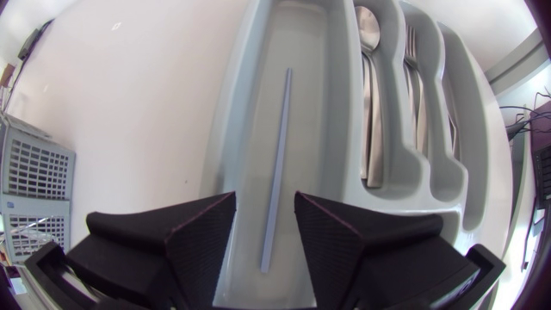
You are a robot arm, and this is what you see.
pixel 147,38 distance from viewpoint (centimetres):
19.5
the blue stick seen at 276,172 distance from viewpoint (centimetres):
15.4
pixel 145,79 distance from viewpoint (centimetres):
17.9
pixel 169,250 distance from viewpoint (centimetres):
4.7
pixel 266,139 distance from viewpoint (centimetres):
16.1
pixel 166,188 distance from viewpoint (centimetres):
15.3
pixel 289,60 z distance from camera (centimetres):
17.8
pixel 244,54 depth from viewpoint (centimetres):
12.4
